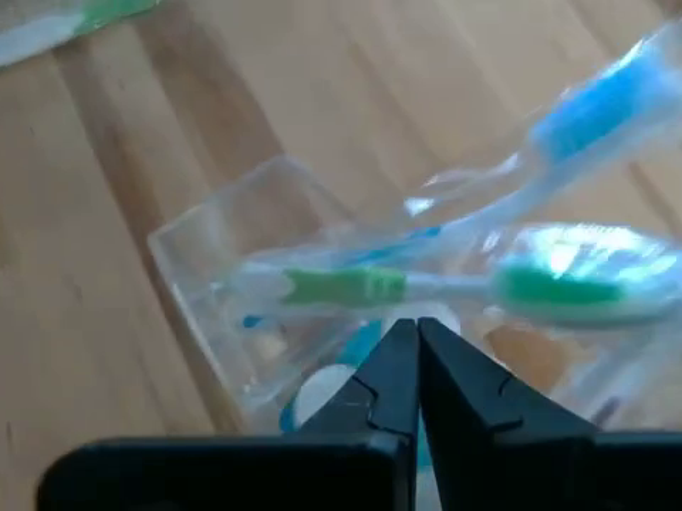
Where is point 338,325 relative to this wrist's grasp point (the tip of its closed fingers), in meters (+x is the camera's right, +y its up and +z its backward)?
(-0.020, -0.015, -0.114)

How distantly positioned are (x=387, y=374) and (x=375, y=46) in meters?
0.246

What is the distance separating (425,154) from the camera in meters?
0.254

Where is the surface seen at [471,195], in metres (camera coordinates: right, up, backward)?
(0.072, 0.033, -0.248)

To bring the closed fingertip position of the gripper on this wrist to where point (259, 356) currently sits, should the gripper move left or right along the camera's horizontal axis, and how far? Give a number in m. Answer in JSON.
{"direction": "left", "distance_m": 0.057}

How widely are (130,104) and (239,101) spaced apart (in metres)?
0.056

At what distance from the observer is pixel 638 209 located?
0.825 ft

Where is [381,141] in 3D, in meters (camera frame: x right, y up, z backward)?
(0.023, 0.063, -0.254)

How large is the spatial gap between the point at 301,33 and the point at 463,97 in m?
0.103

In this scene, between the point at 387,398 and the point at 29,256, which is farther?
the point at 29,256

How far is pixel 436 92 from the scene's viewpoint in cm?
26.6

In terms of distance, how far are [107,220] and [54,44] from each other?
0.107m

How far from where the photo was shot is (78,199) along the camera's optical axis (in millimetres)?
234

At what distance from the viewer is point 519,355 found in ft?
0.730

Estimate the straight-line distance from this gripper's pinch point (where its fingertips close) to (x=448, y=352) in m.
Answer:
0.025

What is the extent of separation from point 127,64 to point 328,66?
0.110 metres

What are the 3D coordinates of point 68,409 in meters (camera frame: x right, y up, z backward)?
(-0.116, -0.066, -0.205)

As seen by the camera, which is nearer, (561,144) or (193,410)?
(193,410)

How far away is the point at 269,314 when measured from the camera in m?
0.222

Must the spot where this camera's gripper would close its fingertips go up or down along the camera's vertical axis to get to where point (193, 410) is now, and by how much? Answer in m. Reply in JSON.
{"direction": "down", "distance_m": 0.050}

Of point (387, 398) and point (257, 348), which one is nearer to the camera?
point (387, 398)

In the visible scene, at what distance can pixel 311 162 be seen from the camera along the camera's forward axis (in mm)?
247

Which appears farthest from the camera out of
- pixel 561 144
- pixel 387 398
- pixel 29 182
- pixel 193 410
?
pixel 561 144

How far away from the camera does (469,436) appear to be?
6.4 centimetres

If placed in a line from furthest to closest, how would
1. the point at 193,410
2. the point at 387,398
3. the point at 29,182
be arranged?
the point at 29,182, the point at 193,410, the point at 387,398

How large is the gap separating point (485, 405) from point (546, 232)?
0.206 m

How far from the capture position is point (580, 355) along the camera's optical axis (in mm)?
224
